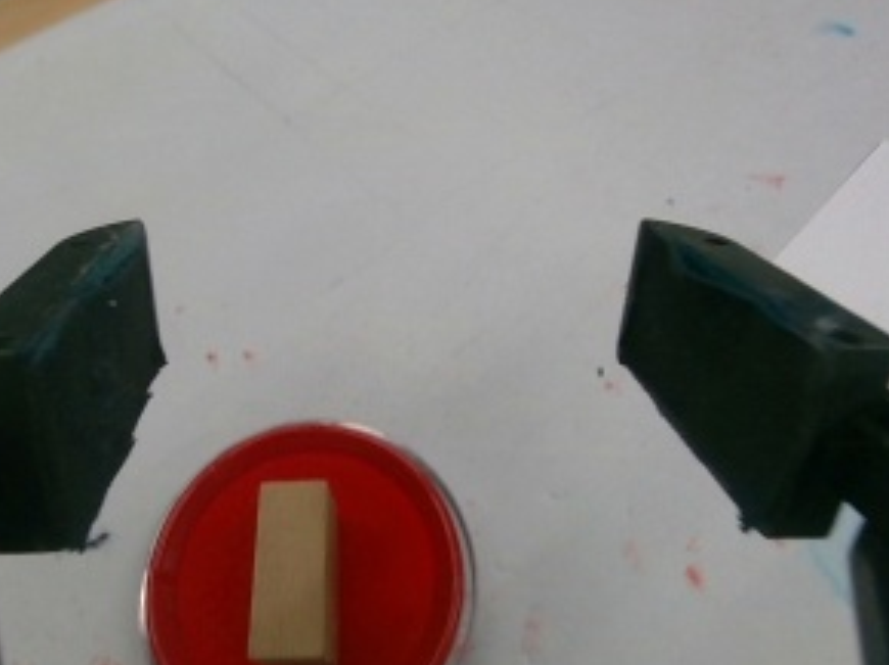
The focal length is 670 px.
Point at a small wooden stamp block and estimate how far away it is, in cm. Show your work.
Position in the image: (292, 574)
Edge pixels: (252, 574), (335, 574)
Apparent span = 335 − 252 = 83 px
Actual span ≈ 1.7 cm
Depth = focal length × actual span ÷ apparent span = 670 × 1.7 ÷ 83 = 13.7 cm
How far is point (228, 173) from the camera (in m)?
0.261
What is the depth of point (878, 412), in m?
0.075
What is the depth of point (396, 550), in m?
0.159
